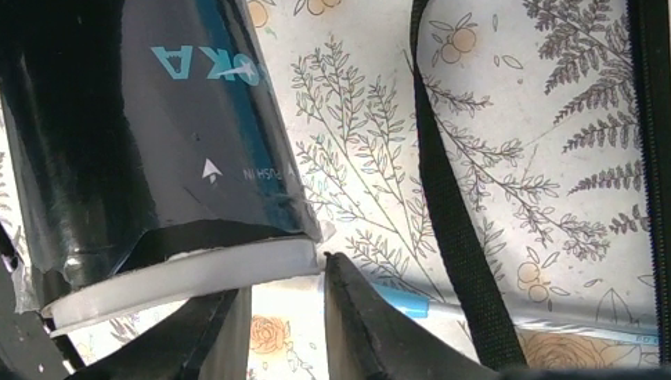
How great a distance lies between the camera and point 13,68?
12.7 cm

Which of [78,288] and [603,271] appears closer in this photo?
[78,288]

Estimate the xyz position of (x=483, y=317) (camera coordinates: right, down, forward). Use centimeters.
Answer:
(6.4, 5.5, 26.6)

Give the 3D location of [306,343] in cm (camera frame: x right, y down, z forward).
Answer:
(-1.5, 7.8, 30.4)

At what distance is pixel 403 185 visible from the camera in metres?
0.276

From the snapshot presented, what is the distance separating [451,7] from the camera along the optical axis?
25.6 cm

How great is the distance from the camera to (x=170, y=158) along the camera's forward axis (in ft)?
0.387

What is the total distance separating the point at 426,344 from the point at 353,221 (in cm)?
19.6

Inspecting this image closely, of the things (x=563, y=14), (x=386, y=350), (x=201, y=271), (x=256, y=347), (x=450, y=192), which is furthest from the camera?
(x=256, y=347)

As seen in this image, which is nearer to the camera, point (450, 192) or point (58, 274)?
point (58, 274)

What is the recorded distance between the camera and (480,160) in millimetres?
266

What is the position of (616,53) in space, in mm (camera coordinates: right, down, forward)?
(111, -55, 246)

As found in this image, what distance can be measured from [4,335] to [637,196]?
1.146ft

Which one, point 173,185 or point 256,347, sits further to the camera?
point 256,347

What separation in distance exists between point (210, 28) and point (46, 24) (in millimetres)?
35

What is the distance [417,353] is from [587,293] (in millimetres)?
208

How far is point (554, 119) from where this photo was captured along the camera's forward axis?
256mm

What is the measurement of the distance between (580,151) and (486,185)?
40mm

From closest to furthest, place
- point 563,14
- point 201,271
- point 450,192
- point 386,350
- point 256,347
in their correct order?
point 386,350 < point 201,271 < point 563,14 < point 450,192 < point 256,347

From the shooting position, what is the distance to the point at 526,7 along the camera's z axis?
250 millimetres

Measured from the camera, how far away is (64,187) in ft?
0.391

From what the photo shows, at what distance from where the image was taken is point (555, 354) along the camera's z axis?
276mm

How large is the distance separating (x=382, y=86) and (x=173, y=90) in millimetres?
159
